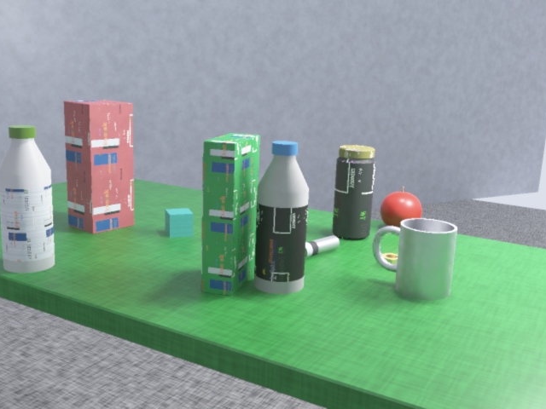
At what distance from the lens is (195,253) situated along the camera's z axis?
33.27 inches

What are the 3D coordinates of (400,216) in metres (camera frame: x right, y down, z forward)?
(0.209, 0.020, 0.975)

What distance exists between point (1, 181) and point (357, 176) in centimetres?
48.7

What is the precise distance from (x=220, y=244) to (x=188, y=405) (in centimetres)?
135.0

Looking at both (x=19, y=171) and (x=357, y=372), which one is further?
(x=19, y=171)

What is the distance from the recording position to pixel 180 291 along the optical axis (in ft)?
2.307

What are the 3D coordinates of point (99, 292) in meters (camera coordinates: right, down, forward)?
(-0.198, 0.101, 0.692)

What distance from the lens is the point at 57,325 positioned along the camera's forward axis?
2.407 meters

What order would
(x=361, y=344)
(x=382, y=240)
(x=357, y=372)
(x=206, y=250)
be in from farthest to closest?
1. (x=382, y=240)
2. (x=206, y=250)
3. (x=361, y=344)
4. (x=357, y=372)

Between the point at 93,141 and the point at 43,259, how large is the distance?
0.212 metres

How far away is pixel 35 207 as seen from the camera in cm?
73.4

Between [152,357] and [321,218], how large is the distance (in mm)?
1338

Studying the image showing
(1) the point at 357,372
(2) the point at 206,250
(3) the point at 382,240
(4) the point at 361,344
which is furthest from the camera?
(3) the point at 382,240

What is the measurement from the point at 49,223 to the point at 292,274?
311mm

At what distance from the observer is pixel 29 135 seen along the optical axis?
727 millimetres

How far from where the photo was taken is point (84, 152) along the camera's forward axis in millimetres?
899

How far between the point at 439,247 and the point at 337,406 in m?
0.253

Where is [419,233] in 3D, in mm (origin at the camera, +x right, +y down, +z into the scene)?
(170, 33, 692)

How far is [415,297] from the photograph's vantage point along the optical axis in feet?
2.324

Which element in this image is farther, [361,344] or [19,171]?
[19,171]

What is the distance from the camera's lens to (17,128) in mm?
719

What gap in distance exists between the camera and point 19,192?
0.722m
